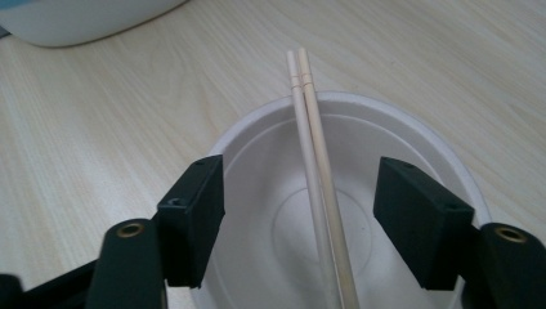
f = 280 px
The bowl at (258, 148) — depth? [cm]
14.9 cm

Verify: the chopsticks at (312, 140) has smaller depth from the camera than the spot at pixel (103, 223).
yep

hey which is further back, the spot at pixel (202, 102) or the spot at pixel (361, 218)
the spot at pixel (202, 102)

How far does the camera sit from the spot at pixel (493, 88)? [cm]
20.7 cm

what depth is the spot at pixel (429, 25) at
[cm]
23.5 cm

